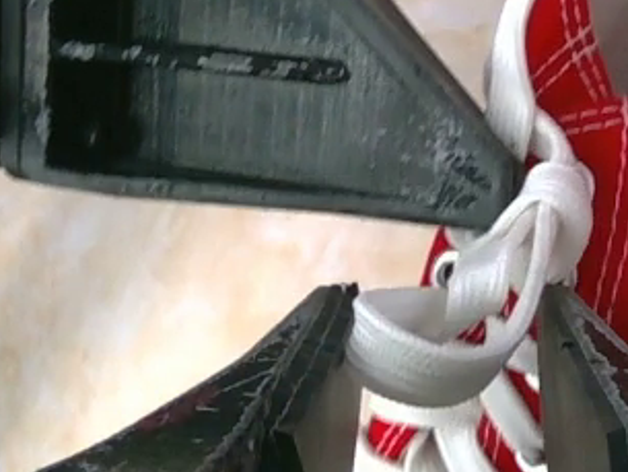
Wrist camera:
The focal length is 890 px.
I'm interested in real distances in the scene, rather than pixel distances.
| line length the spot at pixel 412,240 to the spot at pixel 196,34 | 12.6 centimeters |
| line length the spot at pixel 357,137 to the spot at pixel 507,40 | 3.0 centimeters |
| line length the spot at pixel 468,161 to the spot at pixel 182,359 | 21.6 centimeters |
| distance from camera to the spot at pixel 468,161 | 14.4 centimeters |
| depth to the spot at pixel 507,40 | 14.6 centimeters |
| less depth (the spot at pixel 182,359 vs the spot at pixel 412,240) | The spot at pixel 412,240 |
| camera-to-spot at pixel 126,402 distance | 35.9 centimeters |
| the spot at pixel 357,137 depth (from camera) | 15.1 centimeters |
